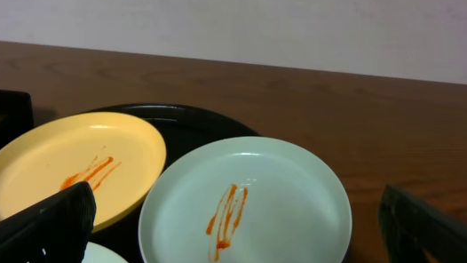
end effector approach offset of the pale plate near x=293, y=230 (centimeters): 12.0
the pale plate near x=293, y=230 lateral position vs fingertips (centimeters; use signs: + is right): +5.5
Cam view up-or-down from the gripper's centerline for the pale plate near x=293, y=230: down
